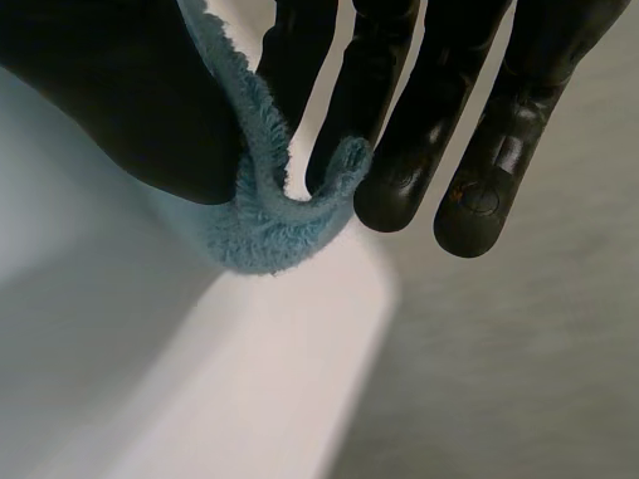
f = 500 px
From the surface at x=424, y=371, how far is the surface at x=546, y=353? Roughly is fine. ~19 cm
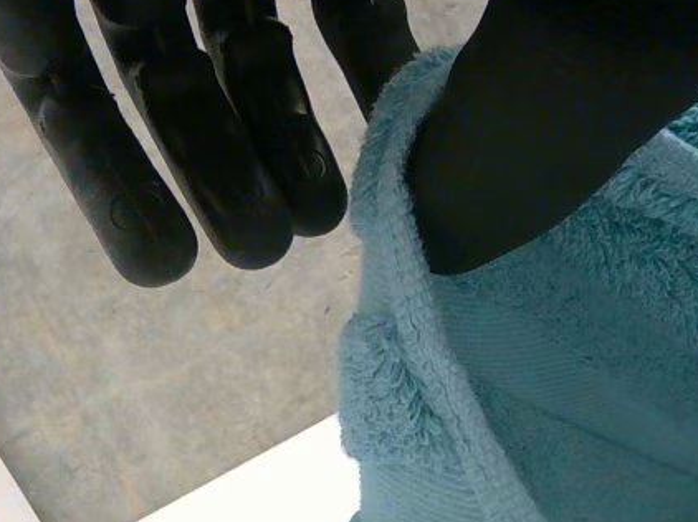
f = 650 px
From the surface at x=437, y=23, how far is the surface at x=156, y=349? Roughly is fine. ~44 cm
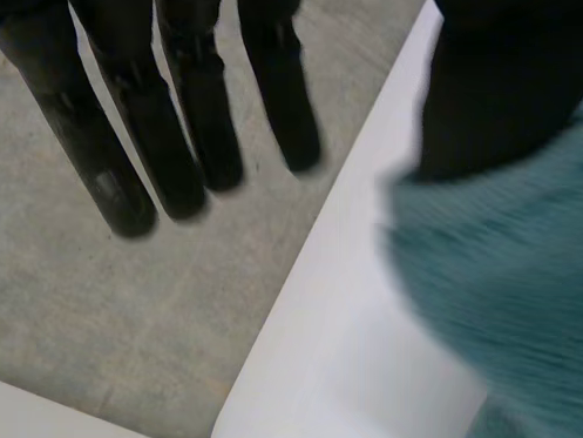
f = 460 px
From the surface at x=312, y=415, how far is the surface at x=24, y=193? Roughly is fine. ~39 cm
